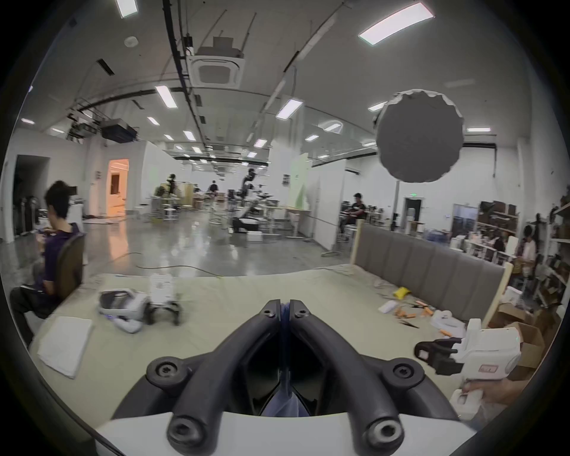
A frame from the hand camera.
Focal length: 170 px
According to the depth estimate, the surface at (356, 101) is 3.9 m from the camera.
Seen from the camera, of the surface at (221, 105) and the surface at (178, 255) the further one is the surface at (221, 105).
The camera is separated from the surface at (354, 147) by 6.9 m.
